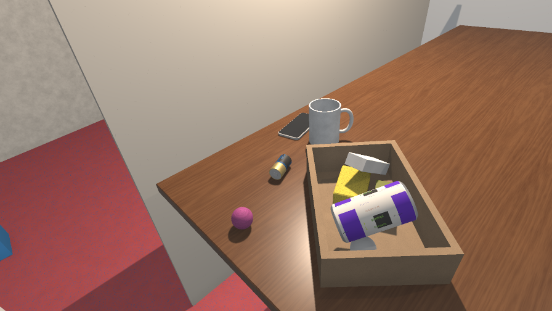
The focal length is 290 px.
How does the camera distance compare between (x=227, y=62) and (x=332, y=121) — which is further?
(x=227, y=62)

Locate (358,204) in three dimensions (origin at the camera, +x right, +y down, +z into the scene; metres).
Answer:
(0.131, 0.077, 0.451)

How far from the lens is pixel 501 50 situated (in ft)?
4.28

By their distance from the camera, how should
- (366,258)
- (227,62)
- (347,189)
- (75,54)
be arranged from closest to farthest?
(366,258)
(347,189)
(75,54)
(227,62)

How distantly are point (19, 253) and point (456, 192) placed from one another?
219.3cm

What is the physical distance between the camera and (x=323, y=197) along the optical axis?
0.62 meters

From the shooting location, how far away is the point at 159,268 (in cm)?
150.2

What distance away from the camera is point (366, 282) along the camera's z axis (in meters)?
0.45

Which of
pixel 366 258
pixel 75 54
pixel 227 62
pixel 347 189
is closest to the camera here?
pixel 366 258

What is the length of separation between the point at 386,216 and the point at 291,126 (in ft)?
1.58

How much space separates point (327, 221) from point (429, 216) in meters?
0.18

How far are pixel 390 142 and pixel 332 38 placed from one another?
0.82 m

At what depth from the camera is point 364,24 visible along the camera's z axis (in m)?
1.42

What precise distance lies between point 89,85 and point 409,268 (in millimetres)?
802

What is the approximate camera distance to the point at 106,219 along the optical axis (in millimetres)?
1827

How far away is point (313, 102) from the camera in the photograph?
2.527 ft

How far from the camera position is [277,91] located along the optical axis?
1.18 metres

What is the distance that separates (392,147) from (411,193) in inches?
4.97

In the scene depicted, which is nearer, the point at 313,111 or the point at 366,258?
the point at 366,258

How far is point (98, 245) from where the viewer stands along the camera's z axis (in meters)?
1.66

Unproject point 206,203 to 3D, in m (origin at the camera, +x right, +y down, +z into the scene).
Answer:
(-0.153, 0.107, 0.631)

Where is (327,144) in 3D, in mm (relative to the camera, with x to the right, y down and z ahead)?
(117, -25, 652)
